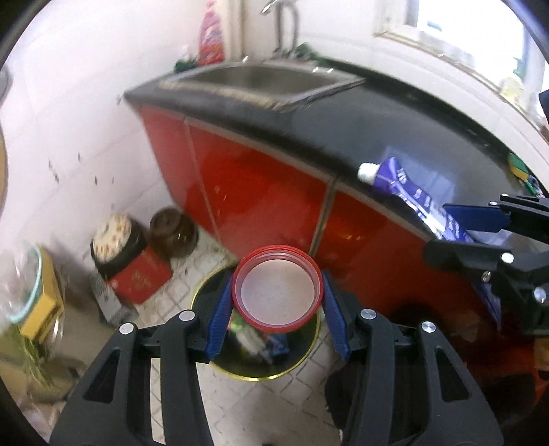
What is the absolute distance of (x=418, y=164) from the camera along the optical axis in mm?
213

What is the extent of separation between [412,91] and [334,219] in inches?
19.67

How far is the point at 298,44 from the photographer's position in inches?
21.10

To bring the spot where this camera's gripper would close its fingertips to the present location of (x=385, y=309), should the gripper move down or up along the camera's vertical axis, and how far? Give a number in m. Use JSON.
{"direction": "down", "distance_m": 0.159}

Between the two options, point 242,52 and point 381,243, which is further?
point 242,52

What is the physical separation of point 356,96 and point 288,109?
0.631ft

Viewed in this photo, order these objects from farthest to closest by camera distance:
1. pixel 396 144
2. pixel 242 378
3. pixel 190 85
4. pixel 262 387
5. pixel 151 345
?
1. pixel 262 387
2. pixel 190 85
3. pixel 242 378
4. pixel 396 144
5. pixel 151 345

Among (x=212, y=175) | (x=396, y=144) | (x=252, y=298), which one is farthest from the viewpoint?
(x=212, y=175)

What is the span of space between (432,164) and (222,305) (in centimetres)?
29.4

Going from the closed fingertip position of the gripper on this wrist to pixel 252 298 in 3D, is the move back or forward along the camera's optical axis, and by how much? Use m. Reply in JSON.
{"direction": "back", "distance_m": 0.019}

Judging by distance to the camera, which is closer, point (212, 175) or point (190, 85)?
point (190, 85)

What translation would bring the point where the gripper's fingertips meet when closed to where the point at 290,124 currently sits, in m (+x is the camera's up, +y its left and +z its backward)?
(0.163, -0.020, -0.122)

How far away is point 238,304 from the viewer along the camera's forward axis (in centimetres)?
10.4

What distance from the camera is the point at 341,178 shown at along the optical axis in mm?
225

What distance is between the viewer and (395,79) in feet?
1.456

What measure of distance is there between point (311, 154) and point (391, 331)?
0.675 ft

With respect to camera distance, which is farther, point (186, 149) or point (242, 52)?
point (242, 52)

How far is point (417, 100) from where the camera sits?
43.7 cm

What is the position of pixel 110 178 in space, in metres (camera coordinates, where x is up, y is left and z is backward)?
(0.182, 0.673, -0.654)

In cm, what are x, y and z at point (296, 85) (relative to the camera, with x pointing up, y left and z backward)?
(30.2, -4.7, -39.1)

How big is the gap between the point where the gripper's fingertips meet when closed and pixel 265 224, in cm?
37.1

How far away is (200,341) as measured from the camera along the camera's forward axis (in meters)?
0.066

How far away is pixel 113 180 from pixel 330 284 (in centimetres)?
92.5

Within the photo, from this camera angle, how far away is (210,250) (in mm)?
995

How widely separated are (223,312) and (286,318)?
34mm

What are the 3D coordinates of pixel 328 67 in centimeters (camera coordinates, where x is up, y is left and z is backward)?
(48.6, -16.5, -51.4)

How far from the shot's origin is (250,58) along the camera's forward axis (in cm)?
61.8
